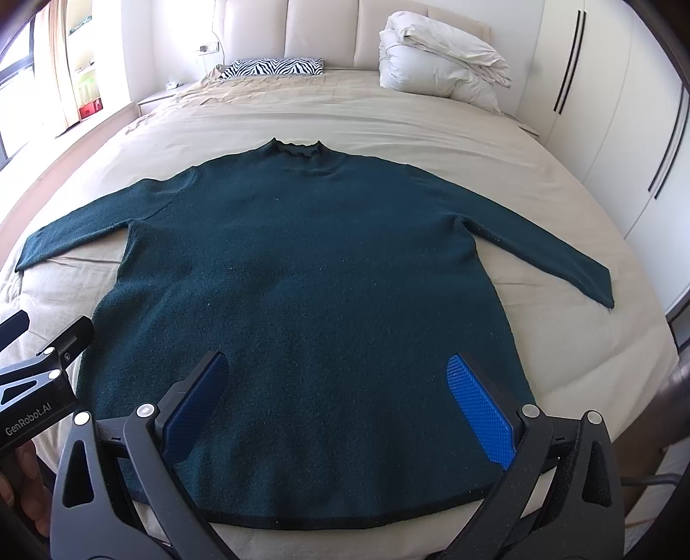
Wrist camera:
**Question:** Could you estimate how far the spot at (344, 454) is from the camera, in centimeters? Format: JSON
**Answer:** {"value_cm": 18.0}

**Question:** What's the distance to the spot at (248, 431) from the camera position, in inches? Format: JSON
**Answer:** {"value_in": 7.2}

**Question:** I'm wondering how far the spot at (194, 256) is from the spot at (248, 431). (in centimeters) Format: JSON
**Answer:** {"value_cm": 21.7}

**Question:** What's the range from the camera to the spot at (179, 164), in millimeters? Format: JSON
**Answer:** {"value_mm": 443}

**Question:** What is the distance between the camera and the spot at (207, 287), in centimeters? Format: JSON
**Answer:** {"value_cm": 26.7}

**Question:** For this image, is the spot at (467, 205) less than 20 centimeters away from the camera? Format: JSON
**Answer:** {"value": false}

